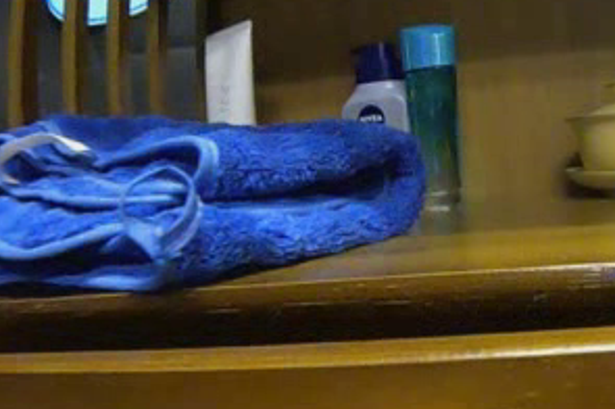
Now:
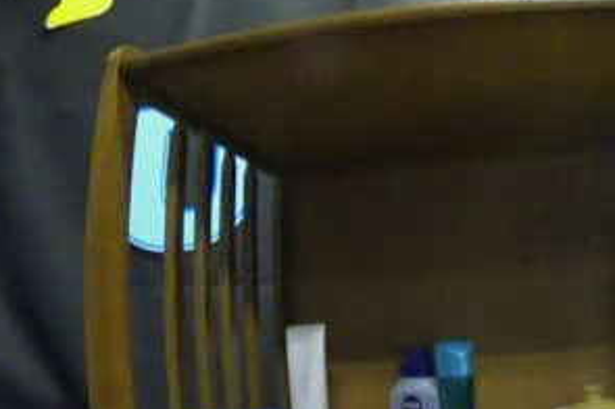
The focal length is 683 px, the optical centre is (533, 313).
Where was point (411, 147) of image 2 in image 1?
out of view
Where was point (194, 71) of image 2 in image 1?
out of view
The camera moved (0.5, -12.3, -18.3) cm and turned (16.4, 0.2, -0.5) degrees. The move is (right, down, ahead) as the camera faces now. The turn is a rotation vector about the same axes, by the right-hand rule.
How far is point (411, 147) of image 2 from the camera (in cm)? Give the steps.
Same point in image 1: out of view, so can't triangulate
Estimated depth: about 67.0 cm
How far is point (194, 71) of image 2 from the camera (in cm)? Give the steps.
Same point in image 1: out of view, so can't triangulate
Estimated depth: about 42.7 cm
